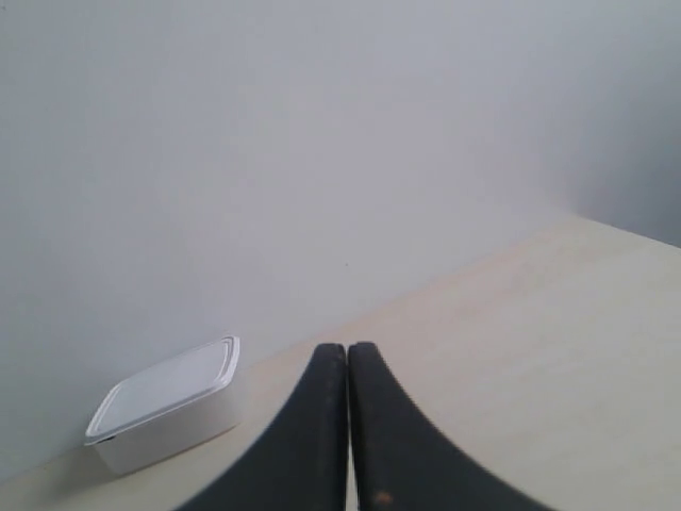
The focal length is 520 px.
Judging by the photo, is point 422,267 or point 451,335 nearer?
point 451,335

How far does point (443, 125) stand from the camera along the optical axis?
2.240ft

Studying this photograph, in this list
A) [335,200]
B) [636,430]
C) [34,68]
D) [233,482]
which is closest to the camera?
[233,482]

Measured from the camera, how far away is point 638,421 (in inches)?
15.77

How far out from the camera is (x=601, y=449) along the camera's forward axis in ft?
1.282

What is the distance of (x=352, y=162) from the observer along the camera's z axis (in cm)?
67.6

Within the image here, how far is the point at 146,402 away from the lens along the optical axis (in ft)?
2.067

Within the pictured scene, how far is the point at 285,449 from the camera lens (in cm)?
7.6

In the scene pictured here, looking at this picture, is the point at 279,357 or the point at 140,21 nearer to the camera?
the point at 140,21

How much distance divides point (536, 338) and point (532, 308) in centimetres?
6.2

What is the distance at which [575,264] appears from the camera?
65.0cm

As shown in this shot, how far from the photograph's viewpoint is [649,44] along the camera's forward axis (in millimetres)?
700

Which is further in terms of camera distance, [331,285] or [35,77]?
[331,285]

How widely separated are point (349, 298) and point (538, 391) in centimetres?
31.9

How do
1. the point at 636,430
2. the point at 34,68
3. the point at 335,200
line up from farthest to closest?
the point at 335,200, the point at 34,68, the point at 636,430

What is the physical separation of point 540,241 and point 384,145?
267 millimetres

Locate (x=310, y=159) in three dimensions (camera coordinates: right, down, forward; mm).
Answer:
(-36, -97, 665)

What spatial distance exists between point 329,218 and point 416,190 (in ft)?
0.407

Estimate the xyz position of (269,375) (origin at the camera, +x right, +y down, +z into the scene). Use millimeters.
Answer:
(-92, 187, 702)

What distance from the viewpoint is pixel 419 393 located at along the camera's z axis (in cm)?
53.4

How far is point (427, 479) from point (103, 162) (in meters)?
0.637

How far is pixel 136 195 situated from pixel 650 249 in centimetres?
61.2

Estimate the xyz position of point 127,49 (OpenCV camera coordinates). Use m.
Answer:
(-0.235, -0.206, 0.587)
